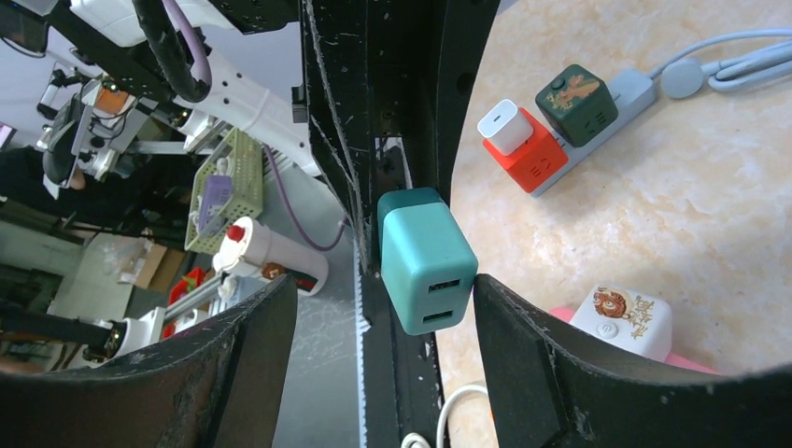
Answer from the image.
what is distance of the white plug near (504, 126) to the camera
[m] 0.402
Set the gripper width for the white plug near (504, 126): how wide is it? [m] 0.042
